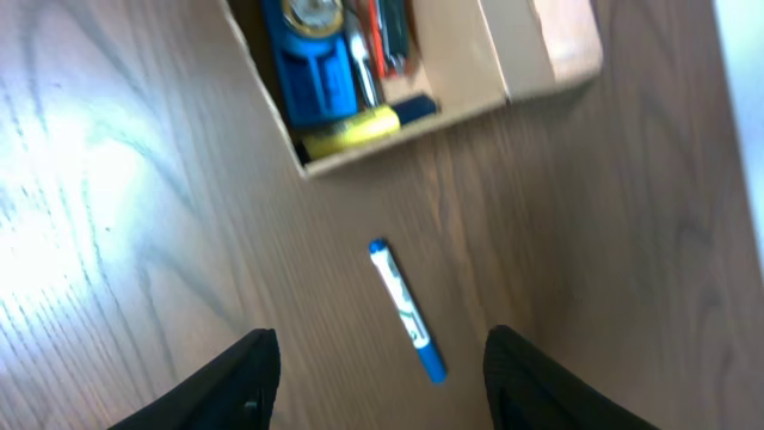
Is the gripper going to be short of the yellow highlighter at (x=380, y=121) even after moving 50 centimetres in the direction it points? Nope.
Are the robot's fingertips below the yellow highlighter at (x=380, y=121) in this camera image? Yep.
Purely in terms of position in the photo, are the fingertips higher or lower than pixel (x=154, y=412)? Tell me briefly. In the photo, the fingertips appear higher than pixel (x=154, y=412).
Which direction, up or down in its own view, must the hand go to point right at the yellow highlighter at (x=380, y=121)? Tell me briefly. Up, as the camera sees it.
